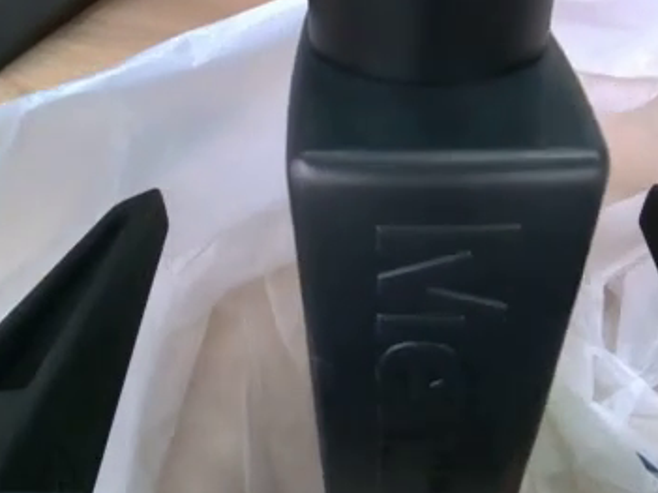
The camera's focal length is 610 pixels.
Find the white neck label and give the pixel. not in this picture
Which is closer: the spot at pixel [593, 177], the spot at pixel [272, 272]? the spot at pixel [593, 177]
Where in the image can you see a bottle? [441, 308]
